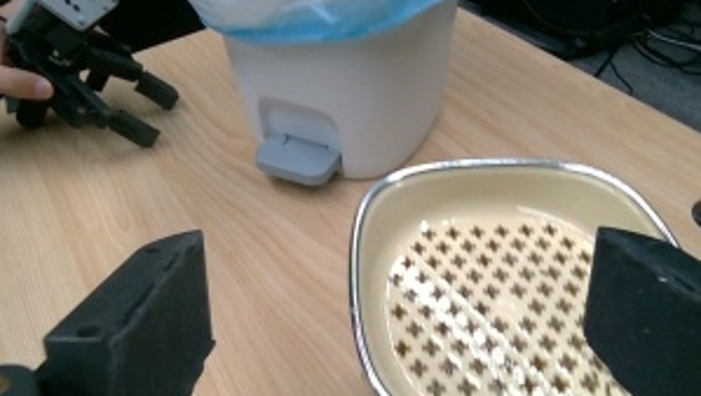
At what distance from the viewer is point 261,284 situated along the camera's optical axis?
37.1cm

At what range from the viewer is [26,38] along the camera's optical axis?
427mm

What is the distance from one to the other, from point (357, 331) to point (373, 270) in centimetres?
4.6

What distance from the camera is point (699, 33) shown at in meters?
1.855

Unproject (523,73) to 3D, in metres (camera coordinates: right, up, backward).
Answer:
(0.185, 0.132, -0.548)

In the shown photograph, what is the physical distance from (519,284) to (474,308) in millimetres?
26

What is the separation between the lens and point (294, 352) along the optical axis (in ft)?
1.086

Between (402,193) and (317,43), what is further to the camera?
(317,43)

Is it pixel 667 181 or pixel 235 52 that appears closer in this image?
pixel 235 52

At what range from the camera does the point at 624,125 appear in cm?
48.2

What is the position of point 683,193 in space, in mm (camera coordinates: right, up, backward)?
(275, 4, -417)

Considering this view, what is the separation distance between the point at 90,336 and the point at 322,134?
364 mm

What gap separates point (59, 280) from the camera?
15.02 inches

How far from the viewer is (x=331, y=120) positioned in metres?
0.398

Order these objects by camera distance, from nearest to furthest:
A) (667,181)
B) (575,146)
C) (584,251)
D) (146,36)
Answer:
(584,251) < (667,181) < (575,146) < (146,36)

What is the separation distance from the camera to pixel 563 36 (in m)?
1.772

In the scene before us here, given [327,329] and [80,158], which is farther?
[80,158]

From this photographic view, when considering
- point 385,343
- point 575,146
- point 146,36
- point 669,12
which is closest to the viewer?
point 385,343

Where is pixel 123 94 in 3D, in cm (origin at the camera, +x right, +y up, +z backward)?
(-24.4, 11.0, -55.1)

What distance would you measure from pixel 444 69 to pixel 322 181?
0.146 metres

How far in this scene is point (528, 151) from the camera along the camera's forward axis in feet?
1.511

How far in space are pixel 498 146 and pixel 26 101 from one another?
45.1 cm

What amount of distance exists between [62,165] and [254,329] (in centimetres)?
26.8
